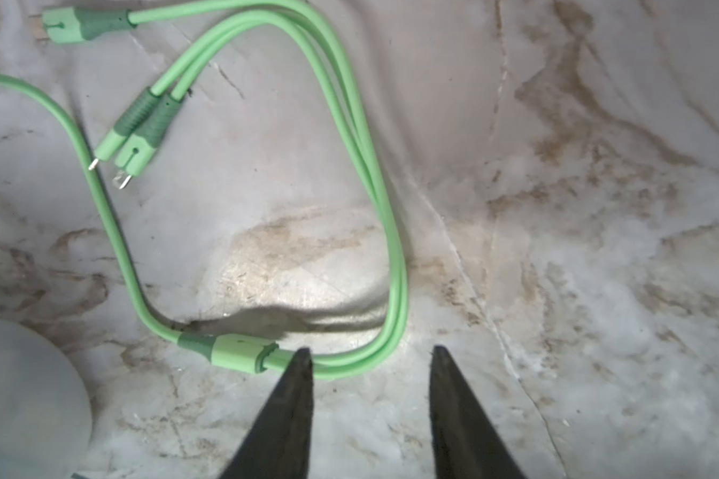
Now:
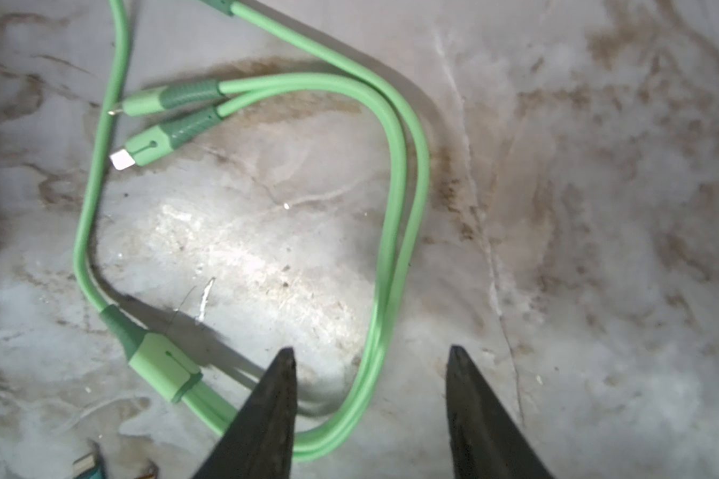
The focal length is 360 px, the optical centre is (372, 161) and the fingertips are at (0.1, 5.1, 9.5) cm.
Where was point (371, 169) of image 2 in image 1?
[382, 287]
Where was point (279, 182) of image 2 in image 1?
[309, 311]
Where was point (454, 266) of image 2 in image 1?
[469, 347]
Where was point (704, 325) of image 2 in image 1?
[697, 350]
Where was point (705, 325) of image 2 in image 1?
[698, 350]
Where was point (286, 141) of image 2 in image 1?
[307, 280]
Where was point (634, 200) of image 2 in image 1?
[608, 263]
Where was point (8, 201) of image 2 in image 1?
[100, 372]
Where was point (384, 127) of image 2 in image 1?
[383, 252]
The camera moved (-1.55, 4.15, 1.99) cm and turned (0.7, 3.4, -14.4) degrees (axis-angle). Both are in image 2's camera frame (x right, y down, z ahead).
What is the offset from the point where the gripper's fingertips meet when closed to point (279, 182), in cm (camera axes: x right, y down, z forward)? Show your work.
In image 1: (309, 311)
Lens distortion: small, but non-square pixels can throw off triangulation
Depth by eye ≈ 11.8 cm
Right of the camera = (x - centre x) * depth / focal length = (279 - 372) * 11.8 / 360 = -3.0 cm
Down from the camera = (y - centre y) * depth / focal length = (182 - 161) * 11.8 / 360 = 0.7 cm
From the fingertips = (right, down, depth) - fingertips = (-3.0, 0.7, 11.8) - (0.1, 5.1, 9.5) = (-3.1, -4.4, 2.3) cm
Is that point where the fingertips would close? no
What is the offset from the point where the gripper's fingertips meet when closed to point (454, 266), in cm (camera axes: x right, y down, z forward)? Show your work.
In image 1: (469, 347)
Lens distortion: small
Without the rotation = (469, 347) rotated by (-0.7, -3.4, 14.4) degrees = (398, 366)
Disparity in y = 366 - 266 = 100 px
Pixels from centre = 366 - 161 = 205 px
Depth = (focal length * move down - pixels from centre * move ahead) / disparity = (360 * 4.15 - 205 * 1.99) / 100 = (1494 - 407.95) / 100 = 1086.05 / 100 = 10.9 cm
Right of the camera ≈ 2.5 cm
Down from the camera ≈ 2.9 cm
From the fingertips = (right, down, depth) - fingertips = (2.5, 2.9, 10.9) - (0.1, 5.1, 9.5) = (2.4, -2.2, 1.4) cm
Is that point where the fingertips would close? no
